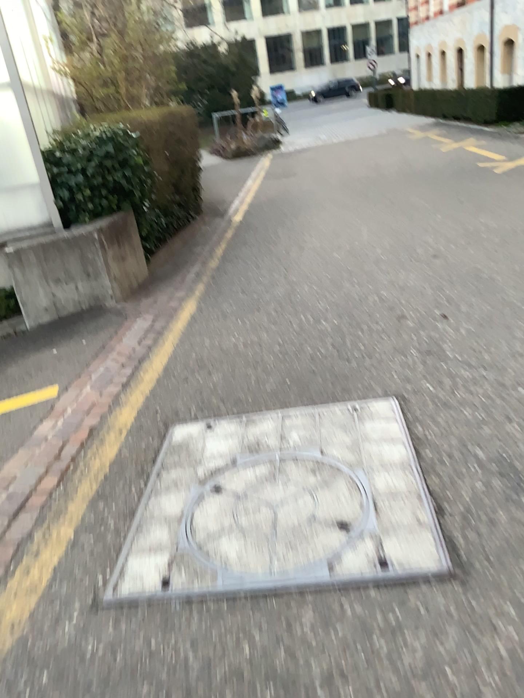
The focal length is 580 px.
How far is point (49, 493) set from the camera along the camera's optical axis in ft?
8.13

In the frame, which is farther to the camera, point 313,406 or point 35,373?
point 35,373

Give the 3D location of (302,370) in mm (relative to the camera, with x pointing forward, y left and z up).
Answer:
(3193, -232, -162)

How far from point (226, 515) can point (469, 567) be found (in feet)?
2.76

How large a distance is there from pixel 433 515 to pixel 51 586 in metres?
1.31

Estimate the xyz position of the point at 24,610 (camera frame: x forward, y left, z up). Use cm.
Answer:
(187, 76, -87)

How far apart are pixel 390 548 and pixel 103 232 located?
3.86 meters

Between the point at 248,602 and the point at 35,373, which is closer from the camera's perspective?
the point at 248,602

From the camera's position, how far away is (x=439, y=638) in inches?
60.2

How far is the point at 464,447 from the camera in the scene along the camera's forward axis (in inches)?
89.4

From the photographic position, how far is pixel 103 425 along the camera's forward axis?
299cm

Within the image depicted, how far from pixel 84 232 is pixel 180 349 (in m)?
1.62

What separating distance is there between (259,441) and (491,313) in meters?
1.78

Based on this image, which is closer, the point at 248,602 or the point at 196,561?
the point at 248,602

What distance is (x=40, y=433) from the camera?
295 cm

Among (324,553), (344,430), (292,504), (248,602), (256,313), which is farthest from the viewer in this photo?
(256,313)

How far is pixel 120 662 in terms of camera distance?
1628 millimetres

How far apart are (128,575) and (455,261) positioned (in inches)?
139

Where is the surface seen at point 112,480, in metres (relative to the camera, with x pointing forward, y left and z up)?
(2.48, 0.64, -0.59)

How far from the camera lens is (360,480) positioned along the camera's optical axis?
2.18m

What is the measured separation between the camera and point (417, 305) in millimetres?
3805

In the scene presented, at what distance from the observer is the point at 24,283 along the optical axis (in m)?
4.65

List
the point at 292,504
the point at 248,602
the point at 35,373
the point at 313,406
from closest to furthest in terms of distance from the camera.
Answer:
the point at 248,602 → the point at 292,504 → the point at 313,406 → the point at 35,373
